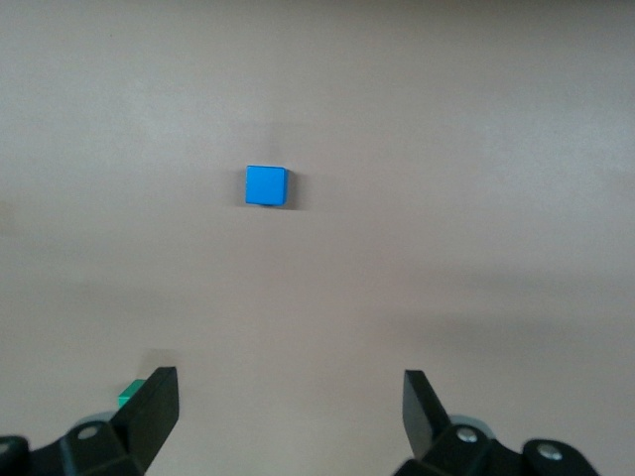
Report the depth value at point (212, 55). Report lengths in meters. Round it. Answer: 0.52 m.
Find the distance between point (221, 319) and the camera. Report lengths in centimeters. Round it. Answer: 58 cm.
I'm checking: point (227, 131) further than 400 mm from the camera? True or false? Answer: True.
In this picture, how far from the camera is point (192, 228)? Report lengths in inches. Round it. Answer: 22 in.
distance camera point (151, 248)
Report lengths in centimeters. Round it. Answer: 56 cm.
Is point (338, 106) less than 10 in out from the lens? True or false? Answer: False.
